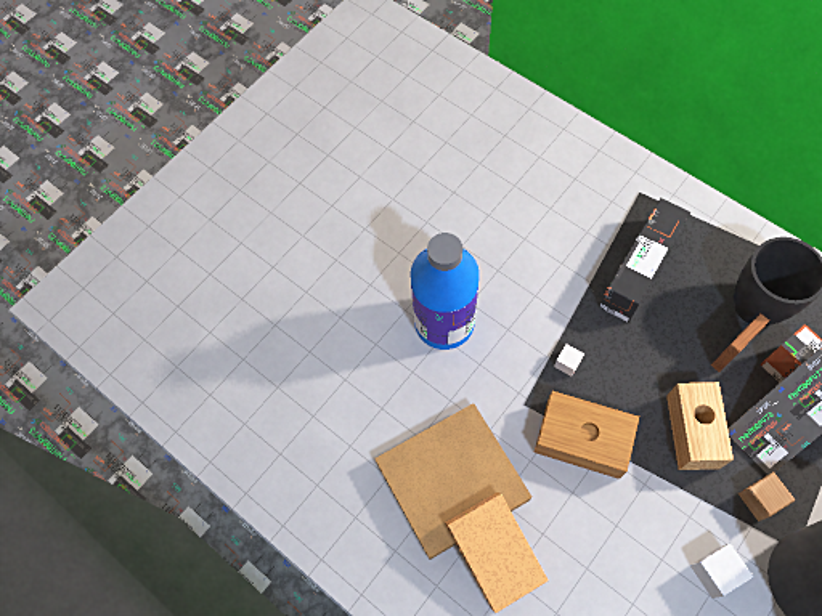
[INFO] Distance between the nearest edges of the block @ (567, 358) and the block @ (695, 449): 88 millimetres
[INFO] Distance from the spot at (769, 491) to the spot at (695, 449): 73 millimetres
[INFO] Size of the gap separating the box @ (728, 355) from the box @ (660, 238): 88 millimetres
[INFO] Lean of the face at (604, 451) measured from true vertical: 90 degrees
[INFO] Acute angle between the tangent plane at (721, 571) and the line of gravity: 89 degrees
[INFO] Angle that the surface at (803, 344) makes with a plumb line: 90 degrees
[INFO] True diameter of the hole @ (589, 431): 18 millimetres
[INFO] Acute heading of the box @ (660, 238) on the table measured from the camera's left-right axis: 58 degrees
